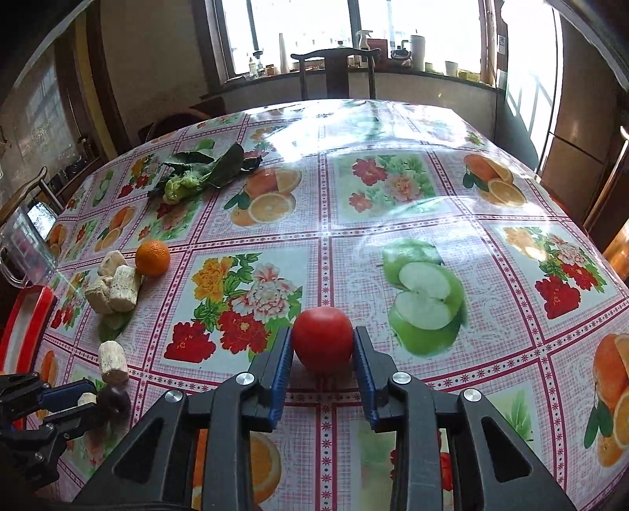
[request] Would the red fruit at pixel (322, 336) go between two walls 3 in apart?
[reply] Yes
[request] Of the orange at pixel (151, 254) and the red fruit at pixel (322, 336), which lies nearer to the camera?
[reply] The red fruit
[request] How far is the pale chunk at pixel (114, 260) from where the picture was taken? Round it.
[reply] 7 in
